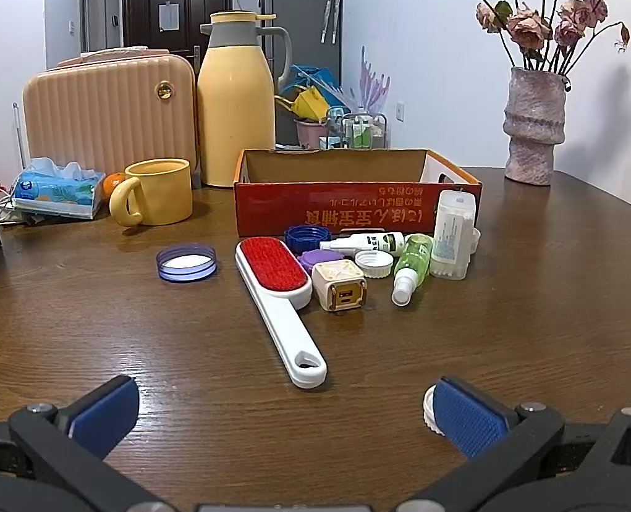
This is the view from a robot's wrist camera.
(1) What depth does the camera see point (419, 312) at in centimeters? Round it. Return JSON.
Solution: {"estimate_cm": 43}
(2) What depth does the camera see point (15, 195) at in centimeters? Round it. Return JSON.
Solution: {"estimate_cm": 60}
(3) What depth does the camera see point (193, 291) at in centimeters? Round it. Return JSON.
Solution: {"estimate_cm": 46}
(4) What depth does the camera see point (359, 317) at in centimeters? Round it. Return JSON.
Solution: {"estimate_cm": 42}
